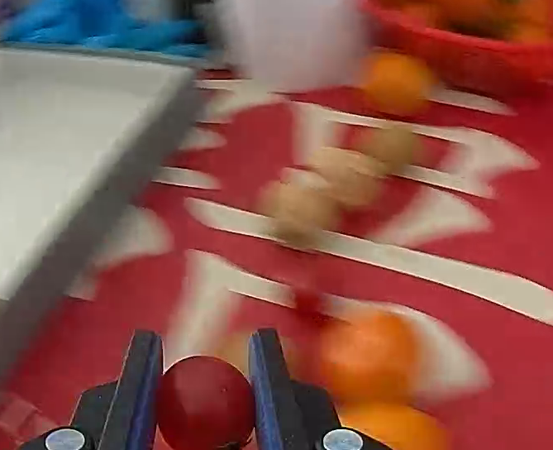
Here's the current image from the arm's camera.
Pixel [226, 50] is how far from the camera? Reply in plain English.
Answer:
From where the picture was taken, pixel [226, 50] is about 12 inches away.
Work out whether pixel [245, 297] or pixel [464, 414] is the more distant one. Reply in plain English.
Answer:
Checking pixel [245, 297] against pixel [464, 414], the farther from the camera turns out to be pixel [245, 297].
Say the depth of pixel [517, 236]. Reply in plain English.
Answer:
The depth of pixel [517, 236] is 9 inches.
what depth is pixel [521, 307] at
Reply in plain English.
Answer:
From the viewpoint of this photo, pixel [521, 307] is 8 inches away.
